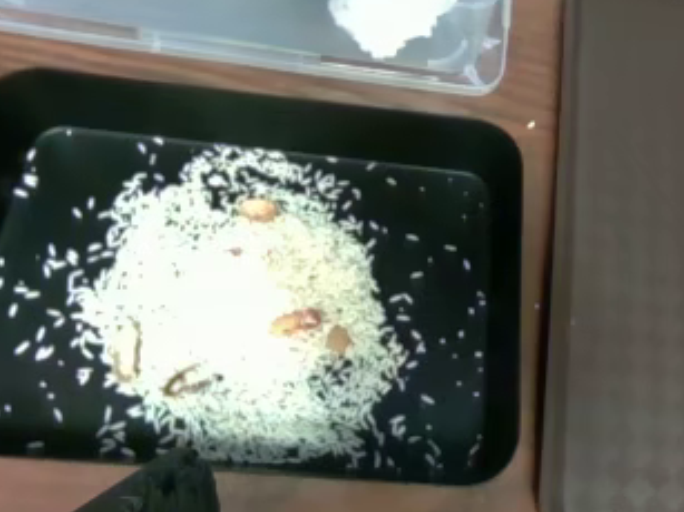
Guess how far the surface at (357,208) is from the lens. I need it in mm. 400
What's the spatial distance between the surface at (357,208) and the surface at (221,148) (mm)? 83
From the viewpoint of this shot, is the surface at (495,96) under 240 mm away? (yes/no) No
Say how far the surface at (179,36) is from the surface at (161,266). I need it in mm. 142
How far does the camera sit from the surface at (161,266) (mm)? 387
